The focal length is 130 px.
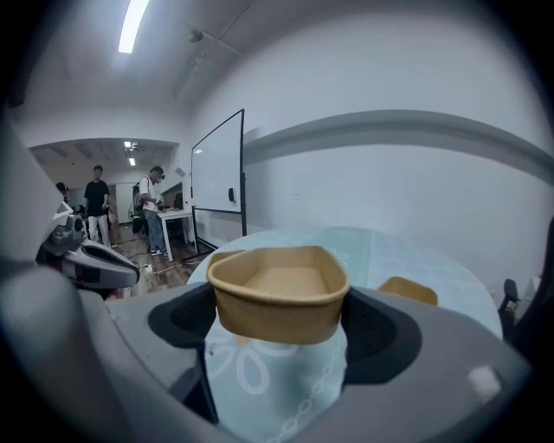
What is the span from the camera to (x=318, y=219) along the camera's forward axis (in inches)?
39.69

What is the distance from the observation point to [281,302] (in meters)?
0.06

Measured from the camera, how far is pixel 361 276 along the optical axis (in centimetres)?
30.9

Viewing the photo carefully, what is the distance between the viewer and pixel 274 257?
0.15 meters

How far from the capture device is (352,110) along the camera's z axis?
0.59 m

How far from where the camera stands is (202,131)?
5.733 ft

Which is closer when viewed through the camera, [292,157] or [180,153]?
[292,157]

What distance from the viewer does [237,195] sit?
105.5cm

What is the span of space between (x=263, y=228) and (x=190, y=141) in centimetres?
257.2

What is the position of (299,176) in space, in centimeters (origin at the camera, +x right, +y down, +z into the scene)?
(17.8, -37.4, 104.6)

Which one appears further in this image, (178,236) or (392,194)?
(178,236)

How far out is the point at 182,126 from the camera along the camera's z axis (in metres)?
2.05

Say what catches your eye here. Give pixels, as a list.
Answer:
- cloth (299, 385)

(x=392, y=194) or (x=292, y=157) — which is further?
(x=292, y=157)

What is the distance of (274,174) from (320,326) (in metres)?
1.24

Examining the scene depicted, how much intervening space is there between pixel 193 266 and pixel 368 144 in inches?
97.42

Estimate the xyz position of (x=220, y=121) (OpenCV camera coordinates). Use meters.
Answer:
(-0.785, -1.352, 1.416)

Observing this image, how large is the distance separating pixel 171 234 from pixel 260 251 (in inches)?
140.30
